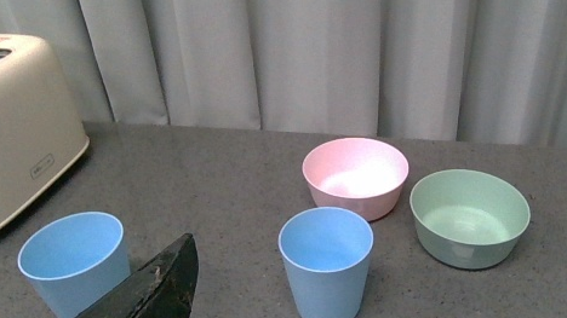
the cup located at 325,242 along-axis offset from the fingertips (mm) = 254
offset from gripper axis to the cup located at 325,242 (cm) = left 3, then down 23
